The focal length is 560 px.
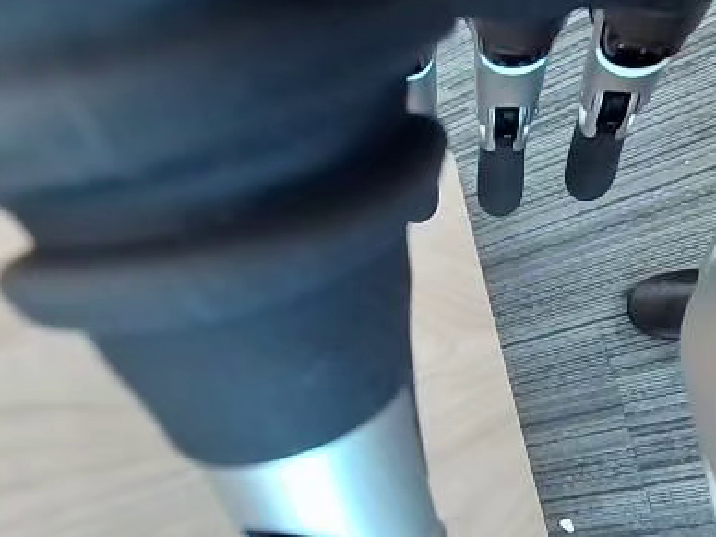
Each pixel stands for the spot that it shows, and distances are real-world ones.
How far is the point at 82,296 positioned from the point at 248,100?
0.02 meters

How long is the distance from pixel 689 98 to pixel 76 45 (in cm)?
62.6

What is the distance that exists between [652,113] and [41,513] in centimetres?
59.3

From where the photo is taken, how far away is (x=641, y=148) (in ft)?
1.83

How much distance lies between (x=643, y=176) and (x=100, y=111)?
1.985ft

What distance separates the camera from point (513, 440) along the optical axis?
53.9 cm

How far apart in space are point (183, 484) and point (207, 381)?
19.9 cm

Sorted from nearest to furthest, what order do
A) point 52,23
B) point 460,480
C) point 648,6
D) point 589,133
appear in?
point 52,23 → point 648,6 → point 589,133 → point 460,480

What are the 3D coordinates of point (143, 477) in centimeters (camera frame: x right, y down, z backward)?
(-8.1, 8.0, -21.7)

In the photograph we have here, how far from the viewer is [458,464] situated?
16.70 inches

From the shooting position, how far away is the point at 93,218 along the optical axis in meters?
0.05

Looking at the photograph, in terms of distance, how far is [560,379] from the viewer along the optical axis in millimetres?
582

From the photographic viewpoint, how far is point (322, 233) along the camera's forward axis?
48mm

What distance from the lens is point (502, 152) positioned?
0.18 meters

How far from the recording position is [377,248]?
5.2 cm

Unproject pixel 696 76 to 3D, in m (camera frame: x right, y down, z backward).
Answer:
(0.332, -0.189, -0.538)

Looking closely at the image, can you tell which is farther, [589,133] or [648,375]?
[648,375]

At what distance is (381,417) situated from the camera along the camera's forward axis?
0.06m

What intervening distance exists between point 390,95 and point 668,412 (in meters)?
0.58

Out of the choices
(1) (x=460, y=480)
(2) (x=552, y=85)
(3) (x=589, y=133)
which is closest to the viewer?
(3) (x=589, y=133)

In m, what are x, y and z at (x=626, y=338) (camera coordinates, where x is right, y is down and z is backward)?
(0.279, 0.072, -0.551)

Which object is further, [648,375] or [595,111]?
[648,375]
